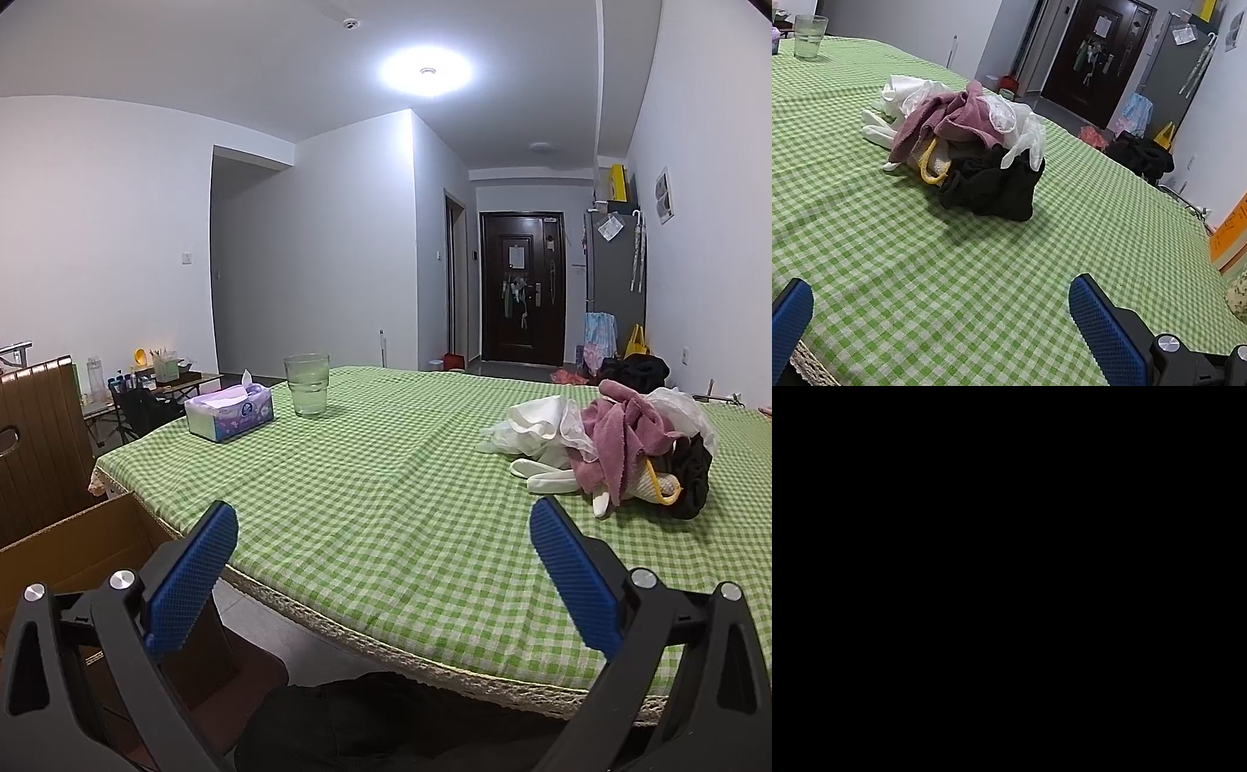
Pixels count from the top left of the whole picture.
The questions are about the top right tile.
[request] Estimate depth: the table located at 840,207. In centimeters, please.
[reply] Roughly 28.5 cm
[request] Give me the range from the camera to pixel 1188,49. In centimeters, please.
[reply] Roughly 257.3 cm
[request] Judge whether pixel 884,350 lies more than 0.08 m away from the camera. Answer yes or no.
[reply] Yes
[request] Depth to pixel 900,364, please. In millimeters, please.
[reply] Roughly 189 mm
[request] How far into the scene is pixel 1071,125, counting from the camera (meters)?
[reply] Roughly 4.284 m
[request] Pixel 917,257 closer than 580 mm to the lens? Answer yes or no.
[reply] Yes
